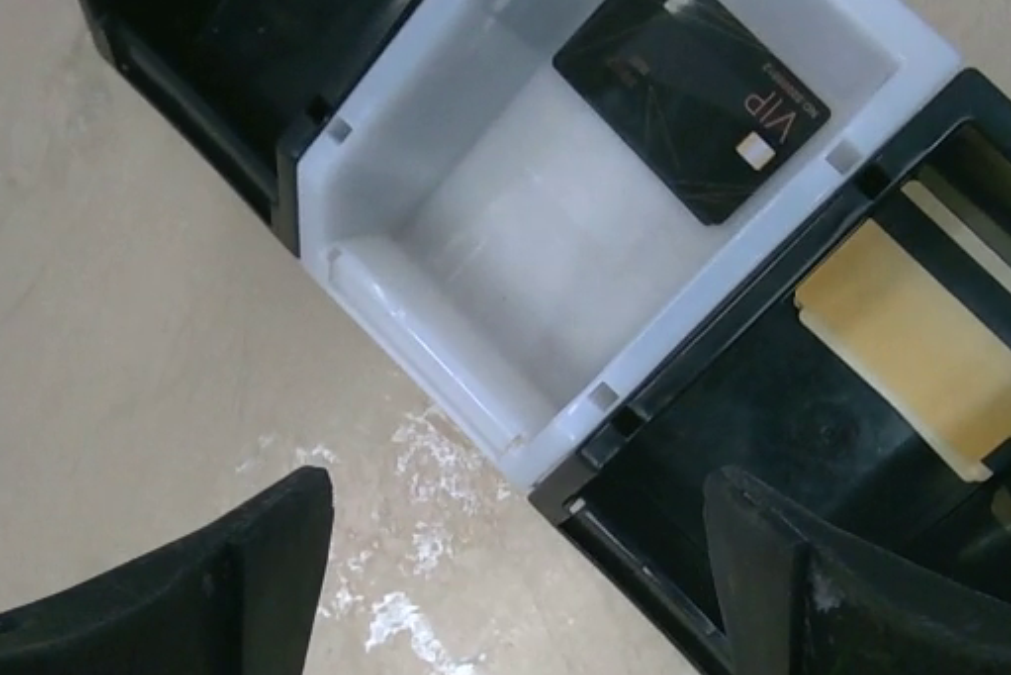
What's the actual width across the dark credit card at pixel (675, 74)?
Probably around 56 millimetres.
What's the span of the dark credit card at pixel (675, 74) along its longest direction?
I'd put the dark credit card at pixel (675, 74) at 86 millimetres.
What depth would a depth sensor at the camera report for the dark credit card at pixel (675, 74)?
The dark credit card at pixel (675, 74) sits about 275 millimetres away.
